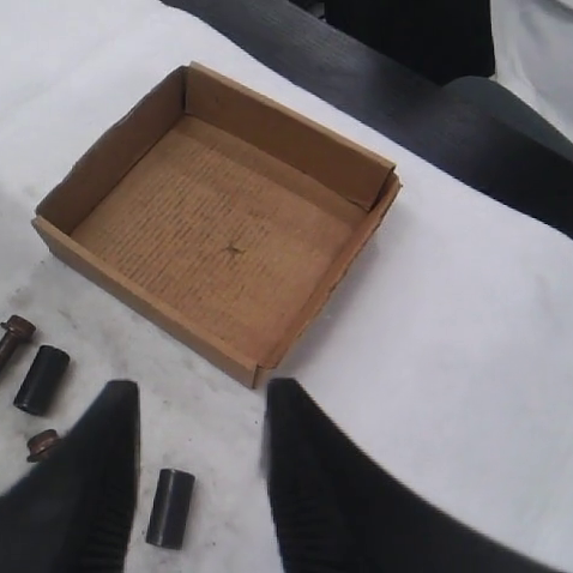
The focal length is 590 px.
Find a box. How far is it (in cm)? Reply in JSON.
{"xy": [144, 299], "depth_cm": 30.6}
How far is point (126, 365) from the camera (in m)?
0.329
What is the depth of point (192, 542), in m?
0.288
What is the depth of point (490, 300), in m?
0.352
